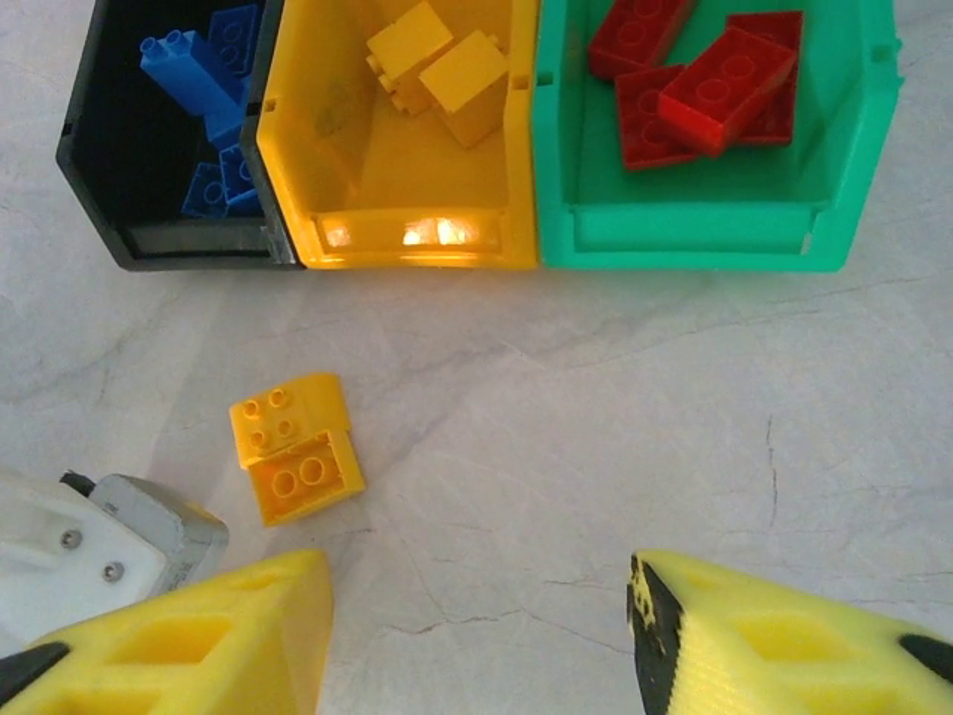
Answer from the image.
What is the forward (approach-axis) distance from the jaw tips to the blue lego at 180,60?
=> 25.9 centimetres
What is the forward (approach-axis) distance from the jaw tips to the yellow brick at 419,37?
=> 27.4 centimetres
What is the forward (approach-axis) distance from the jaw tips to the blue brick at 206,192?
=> 27.2 centimetres
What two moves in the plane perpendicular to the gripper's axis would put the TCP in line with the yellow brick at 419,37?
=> left by 2.9 centimetres, then up by 8.9 centimetres
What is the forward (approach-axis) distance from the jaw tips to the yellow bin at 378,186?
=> 26.4 centimetres
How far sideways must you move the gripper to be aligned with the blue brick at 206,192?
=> left by 15.4 centimetres
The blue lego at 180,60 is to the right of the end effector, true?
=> no
